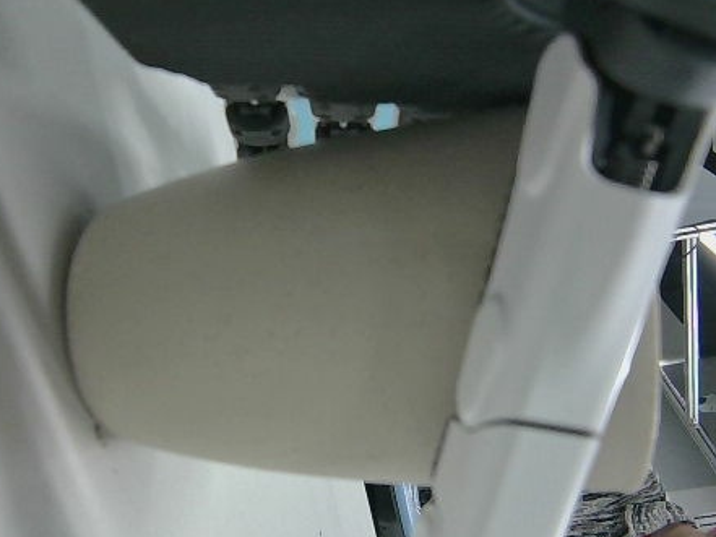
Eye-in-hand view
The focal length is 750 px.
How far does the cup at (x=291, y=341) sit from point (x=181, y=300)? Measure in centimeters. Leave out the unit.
2.2
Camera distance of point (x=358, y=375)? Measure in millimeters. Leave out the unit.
114
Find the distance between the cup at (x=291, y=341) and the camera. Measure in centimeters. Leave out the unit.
11.7
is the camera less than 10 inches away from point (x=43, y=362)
yes
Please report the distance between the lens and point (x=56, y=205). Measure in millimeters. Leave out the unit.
155
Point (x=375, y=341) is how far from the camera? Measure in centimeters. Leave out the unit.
11.2
